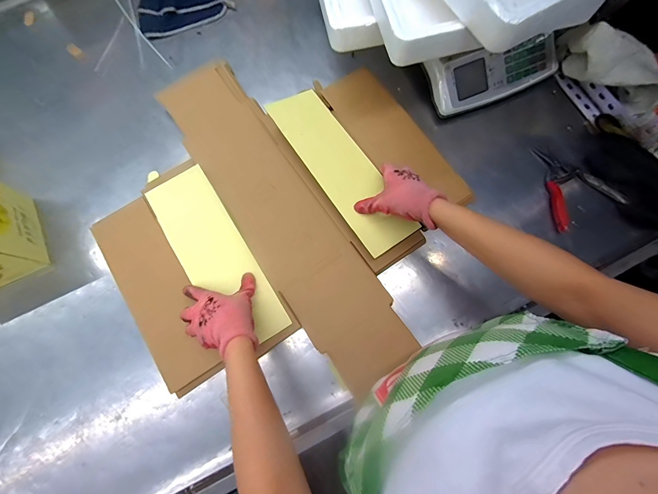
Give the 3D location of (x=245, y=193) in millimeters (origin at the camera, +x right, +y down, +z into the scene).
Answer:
(-144, -92, 546)

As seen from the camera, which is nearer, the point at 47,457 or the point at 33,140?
the point at 47,457

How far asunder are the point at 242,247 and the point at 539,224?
19.50 inches

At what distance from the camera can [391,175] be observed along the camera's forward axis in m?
0.47

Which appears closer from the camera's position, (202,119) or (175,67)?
(202,119)

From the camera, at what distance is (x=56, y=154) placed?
2.007 feet

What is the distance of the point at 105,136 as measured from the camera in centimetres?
62.0

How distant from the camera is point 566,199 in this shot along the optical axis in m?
0.53

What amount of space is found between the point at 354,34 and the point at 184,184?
366mm

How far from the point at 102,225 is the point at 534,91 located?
32.02 inches

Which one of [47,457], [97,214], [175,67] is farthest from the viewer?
[175,67]

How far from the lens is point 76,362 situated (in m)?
0.52

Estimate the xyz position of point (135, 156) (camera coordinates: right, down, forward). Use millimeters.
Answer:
(-371, -174, 607)

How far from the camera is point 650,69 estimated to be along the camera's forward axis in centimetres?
49.2

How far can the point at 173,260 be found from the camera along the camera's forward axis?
51.0 centimetres

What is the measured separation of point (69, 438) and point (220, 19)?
2.694ft

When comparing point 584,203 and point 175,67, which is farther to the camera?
point 175,67

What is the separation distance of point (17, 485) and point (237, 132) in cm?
64.5

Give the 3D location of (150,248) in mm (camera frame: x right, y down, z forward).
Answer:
(-289, 2, 511)

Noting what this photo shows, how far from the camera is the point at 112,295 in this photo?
53.8cm

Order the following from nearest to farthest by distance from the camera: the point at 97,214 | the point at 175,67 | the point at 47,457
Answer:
1. the point at 47,457
2. the point at 97,214
3. the point at 175,67

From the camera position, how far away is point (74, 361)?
1.712ft

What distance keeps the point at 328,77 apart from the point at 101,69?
0.47m
